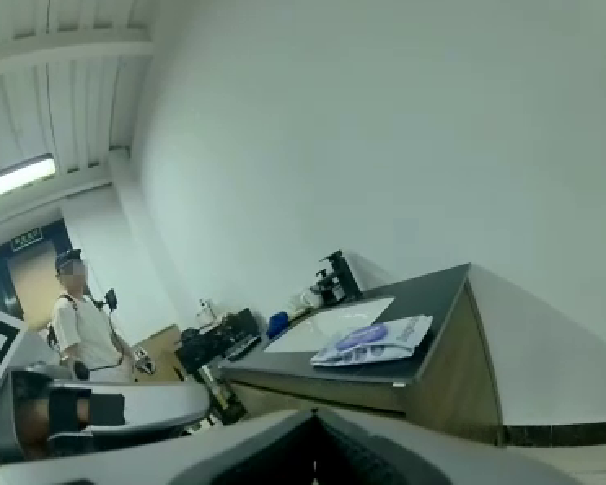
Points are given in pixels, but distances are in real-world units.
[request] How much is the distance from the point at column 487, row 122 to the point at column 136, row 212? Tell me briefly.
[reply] Estimated: 2.78 m.
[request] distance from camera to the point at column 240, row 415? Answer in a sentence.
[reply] I'd say 1.18 m.
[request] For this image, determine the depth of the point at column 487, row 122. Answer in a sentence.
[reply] That's 0.49 m.
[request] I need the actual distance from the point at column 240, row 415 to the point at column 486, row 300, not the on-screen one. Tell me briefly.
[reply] Looks like 1.37 m.
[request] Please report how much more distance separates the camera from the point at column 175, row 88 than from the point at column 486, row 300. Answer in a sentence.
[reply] It's 0.82 m deeper.
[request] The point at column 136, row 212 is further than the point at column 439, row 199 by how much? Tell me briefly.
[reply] Roughly 1.67 m farther from the camera.
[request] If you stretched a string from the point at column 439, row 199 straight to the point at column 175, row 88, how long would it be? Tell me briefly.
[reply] About 1.65 m.
